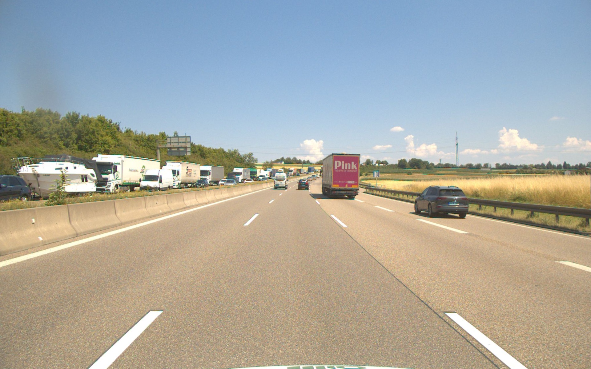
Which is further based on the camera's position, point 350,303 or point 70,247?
point 70,247

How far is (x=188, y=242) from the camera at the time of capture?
12.4 m

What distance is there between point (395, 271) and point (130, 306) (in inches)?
182

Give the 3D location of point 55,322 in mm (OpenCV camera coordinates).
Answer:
(-2601, 1430, 5280)

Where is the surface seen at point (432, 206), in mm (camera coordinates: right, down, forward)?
(6335, 1137, 23894)

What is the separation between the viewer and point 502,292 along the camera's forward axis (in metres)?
7.20

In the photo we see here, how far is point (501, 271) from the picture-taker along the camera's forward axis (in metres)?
8.96

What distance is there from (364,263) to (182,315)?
4.67 m

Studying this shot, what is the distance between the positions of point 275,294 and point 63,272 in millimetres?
3854

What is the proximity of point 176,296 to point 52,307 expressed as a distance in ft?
4.86

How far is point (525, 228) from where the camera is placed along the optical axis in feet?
60.1

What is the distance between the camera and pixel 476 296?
689cm

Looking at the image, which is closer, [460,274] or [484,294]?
[484,294]

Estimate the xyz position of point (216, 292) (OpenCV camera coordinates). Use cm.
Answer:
(-117, 147, 690)

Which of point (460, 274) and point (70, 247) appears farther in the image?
point (70, 247)

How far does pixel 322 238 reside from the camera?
13.8 m

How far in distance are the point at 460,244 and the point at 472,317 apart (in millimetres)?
7437

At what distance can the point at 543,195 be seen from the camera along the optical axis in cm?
2619

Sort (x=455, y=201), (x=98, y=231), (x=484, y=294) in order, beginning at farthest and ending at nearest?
(x=455, y=201), (x=98, y=231), (x=484, y=294)

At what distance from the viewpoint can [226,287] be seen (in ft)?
24.0

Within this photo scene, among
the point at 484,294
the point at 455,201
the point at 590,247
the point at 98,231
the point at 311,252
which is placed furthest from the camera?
the point at 455,201

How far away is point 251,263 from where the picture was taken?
31.3ft

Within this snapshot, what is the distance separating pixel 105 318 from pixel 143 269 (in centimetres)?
298
